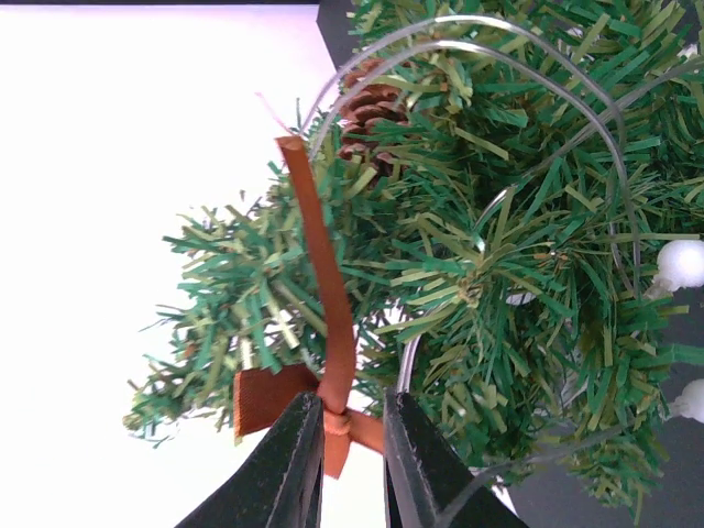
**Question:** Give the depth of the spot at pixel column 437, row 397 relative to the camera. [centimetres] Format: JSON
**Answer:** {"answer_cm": 14}

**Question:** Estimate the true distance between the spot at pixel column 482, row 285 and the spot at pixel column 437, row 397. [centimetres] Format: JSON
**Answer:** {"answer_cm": 6}

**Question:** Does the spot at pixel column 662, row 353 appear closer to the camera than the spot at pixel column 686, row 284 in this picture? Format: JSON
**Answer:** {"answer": true}

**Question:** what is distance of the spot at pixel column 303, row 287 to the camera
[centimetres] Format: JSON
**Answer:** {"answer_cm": 11}

